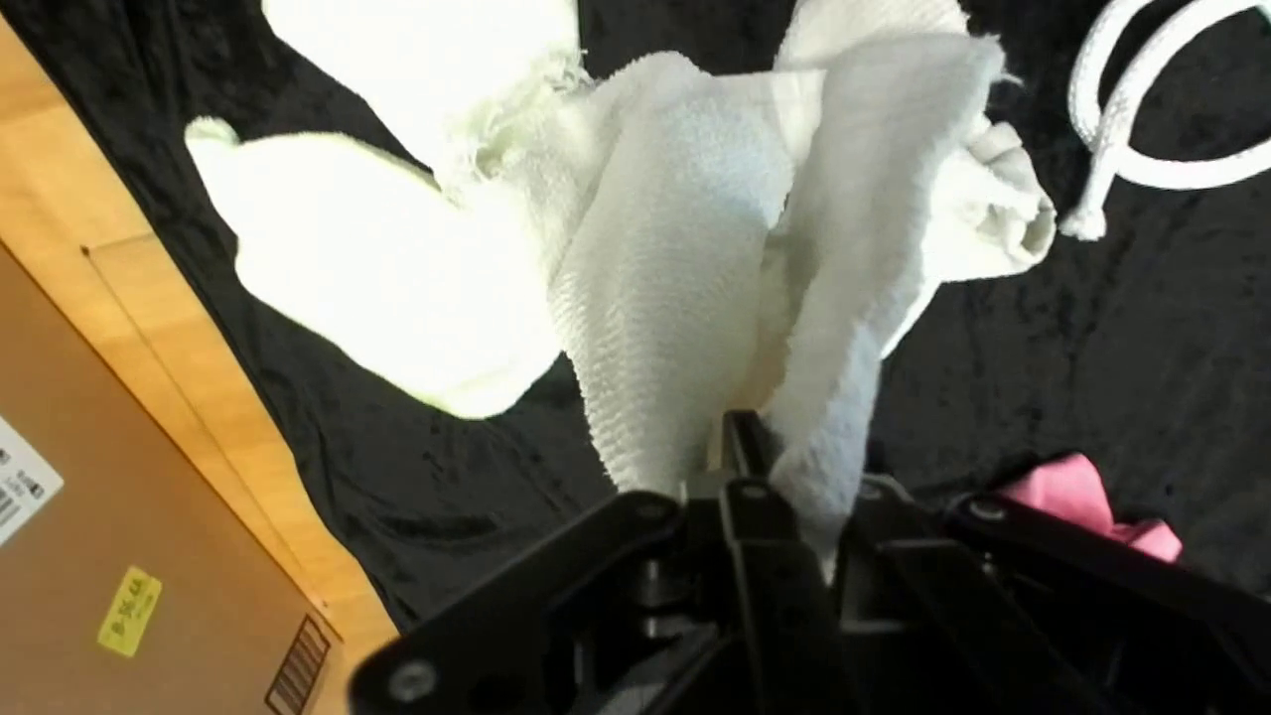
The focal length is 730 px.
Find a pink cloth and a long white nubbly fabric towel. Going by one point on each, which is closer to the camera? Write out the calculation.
Pink cloth: at (1060, 490), depth ≈ 48.4 cm
Long white nubbly fabric towel: at (721, 224), depth ≈ 17.7 cm
Depths: 17.7 < 48.4
Closer: long white nubbly fabric towel
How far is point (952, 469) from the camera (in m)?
0.499
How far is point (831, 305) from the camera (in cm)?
14.7
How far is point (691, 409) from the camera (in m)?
0.167
